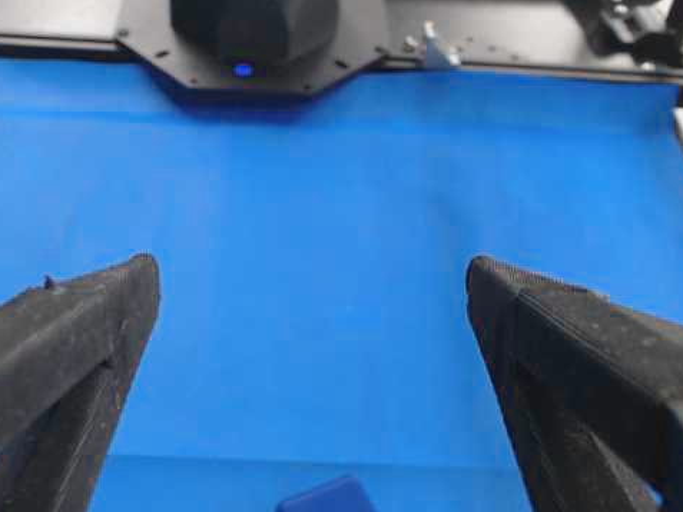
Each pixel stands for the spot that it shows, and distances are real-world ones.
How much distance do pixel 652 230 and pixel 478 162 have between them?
0.121m

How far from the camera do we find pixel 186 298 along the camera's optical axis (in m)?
0.517

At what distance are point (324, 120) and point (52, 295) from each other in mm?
517

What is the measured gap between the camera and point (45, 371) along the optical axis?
0.368 feet

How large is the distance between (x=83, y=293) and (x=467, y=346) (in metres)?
0.403

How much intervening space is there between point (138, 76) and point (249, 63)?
0.080 m

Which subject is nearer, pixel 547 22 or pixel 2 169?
pixel 2 169

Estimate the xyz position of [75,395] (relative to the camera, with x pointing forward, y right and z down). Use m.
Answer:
(0.138, -0.041, 0.021)

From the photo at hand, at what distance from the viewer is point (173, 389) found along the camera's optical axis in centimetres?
47.5

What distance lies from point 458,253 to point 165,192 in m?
0.188

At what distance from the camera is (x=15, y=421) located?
0.104 m

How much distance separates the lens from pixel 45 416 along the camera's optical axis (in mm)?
134

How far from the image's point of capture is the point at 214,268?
1.754 ft

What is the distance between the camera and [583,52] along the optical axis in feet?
2.429

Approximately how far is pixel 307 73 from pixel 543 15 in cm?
24.6

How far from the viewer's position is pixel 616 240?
0.591 meters

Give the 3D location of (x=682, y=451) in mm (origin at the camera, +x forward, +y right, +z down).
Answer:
(91, 33, 19)

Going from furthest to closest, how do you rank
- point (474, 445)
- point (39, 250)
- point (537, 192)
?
point (537, 192) → point (39, 250) → point (474, 445)

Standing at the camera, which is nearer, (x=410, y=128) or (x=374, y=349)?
(x=374, y=349)

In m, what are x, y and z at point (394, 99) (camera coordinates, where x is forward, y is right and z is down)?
(0.653, 0.038, -0.112)

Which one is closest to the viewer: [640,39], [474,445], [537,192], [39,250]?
[474,445]

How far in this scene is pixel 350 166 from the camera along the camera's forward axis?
609 mm

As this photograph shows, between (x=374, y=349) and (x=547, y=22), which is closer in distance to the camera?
(x=374, y=349)
